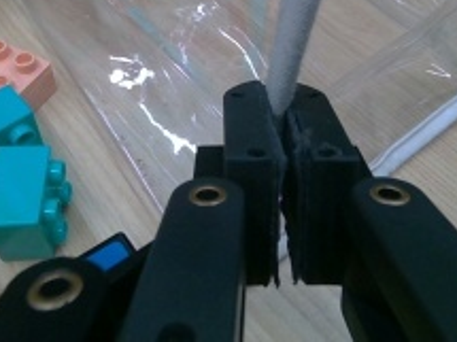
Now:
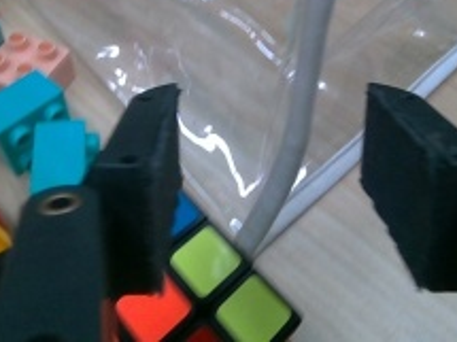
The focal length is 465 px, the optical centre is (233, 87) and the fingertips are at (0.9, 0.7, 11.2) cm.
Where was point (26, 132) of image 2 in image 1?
out of view
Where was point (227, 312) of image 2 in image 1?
out of view
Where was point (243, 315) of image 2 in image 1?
out of view
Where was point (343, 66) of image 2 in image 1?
[346, 103]
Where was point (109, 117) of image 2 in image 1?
[88, 139]
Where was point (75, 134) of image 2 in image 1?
[38, 161]
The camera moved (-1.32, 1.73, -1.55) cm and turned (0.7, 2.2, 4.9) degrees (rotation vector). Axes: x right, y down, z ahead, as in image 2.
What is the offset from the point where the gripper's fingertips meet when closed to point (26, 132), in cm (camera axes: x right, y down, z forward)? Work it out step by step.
In image 1: out of view, so can't triangulate
Depth by eye ~ 18.2 cm
Right of the camera = (x - centre x) * depth / focal length = (26 - 233) * 18.2 / 465 = -8.1 cm
Down from the camera = (y - centre y) * depth / focal length = (132 - 87) * 18.2 / 465 = 1.8 cm
From the fingertips = (right, down, depth) - fingertips = (-8.1, 1.8, 18.2) - (0.9, 0.7, 11.2) = (-9.0, 1.1, 7.0) cm
Between the fingers? no
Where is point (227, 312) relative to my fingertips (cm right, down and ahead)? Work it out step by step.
In image 1: out of view, so can't triangulate
Depth by eye ~ 15.4 cm
Right of the camera = (x - centre x) * depth / focal length = (227 - 233) * 15.4 / 465 = -0.2 cm
Down from the camera = (y - centre y) * depth / focal length = (312 - 87) * 15.4 / 465 = 7.5 cm
From the fingertips = (right, down, depth) - fingertips = (-0.2, 7.5, 15.4) - (0.9, 0.7, 11.2) = (-1.1, 6.8, 4.2) cm
Between the fingers? no
